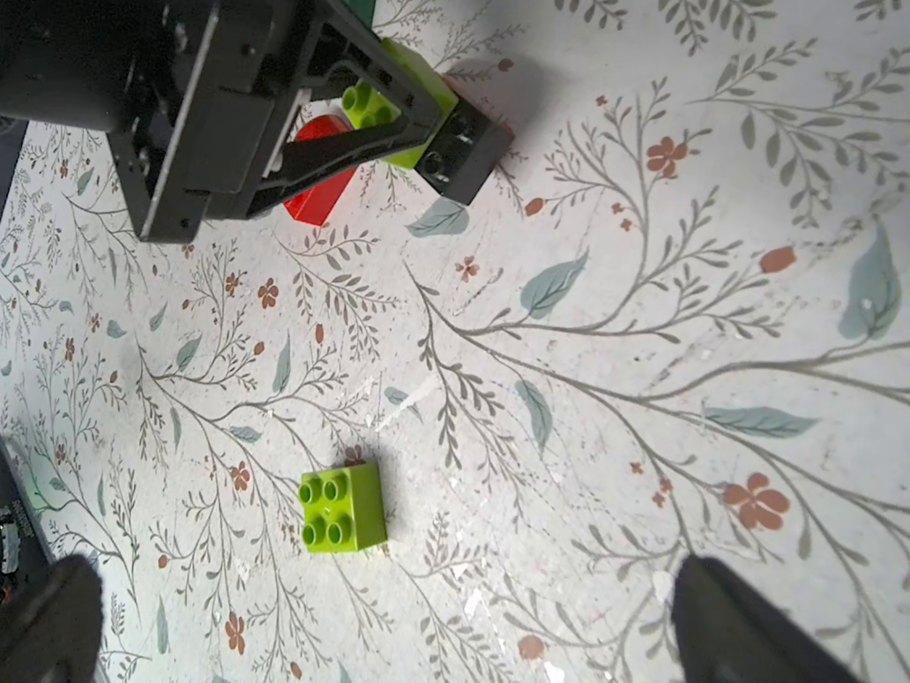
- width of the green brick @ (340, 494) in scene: 3.7 cm.
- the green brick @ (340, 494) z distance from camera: 25.6 cm.
